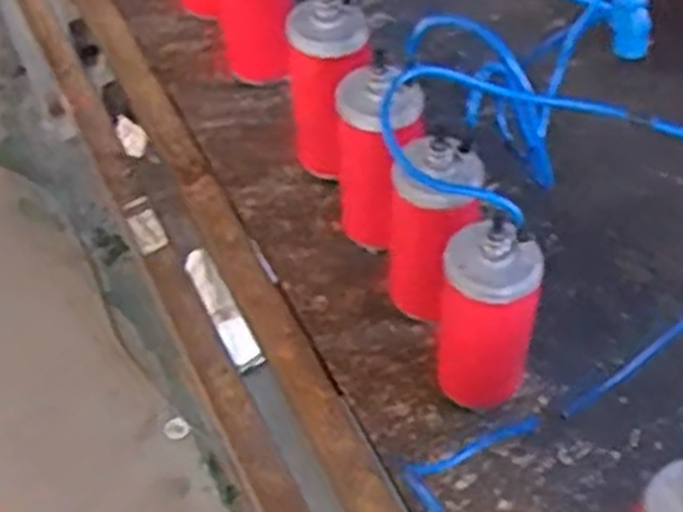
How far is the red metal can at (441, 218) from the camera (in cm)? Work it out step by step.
Opposite edges: (438, 135), (431, 323)
Actual span ≈ 16.5 cm
Span in the image = √((438 − 431)² + (323 − 135)²) = 188 px
Focal length ≈ 880 px
Distance from the camera = focal length × actual span ÷ span in the image = 880 × 16.5 ÷ 188 = 77.2 cm
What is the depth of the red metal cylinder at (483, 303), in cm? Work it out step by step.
Opposite edges: (496, 218), (478, 410)
Actual span ≈ 16.0 cm
Span in the image = √((496 − 478)² + (410 − 218)²) = 193 px
Distance from the camera = focal length × actual span ÷ span in the image = 880 × 16.0 ÷ 193 = 73.0 cm
